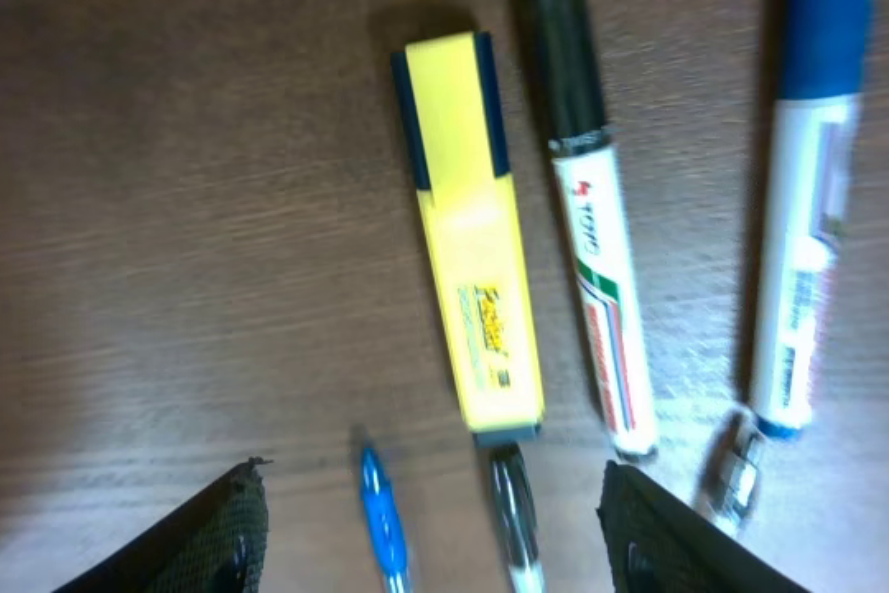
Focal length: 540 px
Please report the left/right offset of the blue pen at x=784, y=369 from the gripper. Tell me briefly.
From here, 9.9 cm right.
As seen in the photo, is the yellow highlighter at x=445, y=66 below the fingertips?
No.
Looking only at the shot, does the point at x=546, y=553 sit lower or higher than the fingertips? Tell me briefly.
The point at x=546, y=553 is lower in the shot.
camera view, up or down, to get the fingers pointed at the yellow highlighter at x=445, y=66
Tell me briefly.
Shift up, then it points at the yellow highlighter.
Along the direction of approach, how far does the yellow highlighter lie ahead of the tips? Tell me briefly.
Looks like 6.1 cm.
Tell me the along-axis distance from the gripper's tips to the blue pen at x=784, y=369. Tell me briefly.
Roughly 5.8 cm ahead of the tips.
